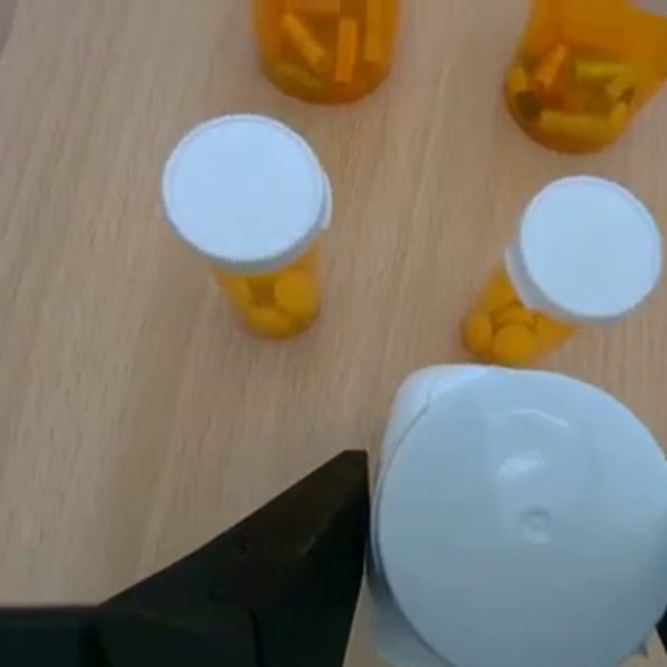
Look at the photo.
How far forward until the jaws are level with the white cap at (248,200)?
1.2 centimeters
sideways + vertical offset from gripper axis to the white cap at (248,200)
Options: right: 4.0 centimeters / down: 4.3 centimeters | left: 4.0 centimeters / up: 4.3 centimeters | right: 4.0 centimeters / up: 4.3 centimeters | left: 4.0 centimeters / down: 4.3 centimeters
left: 4.0 centimeters / up: 4.3 centimeters
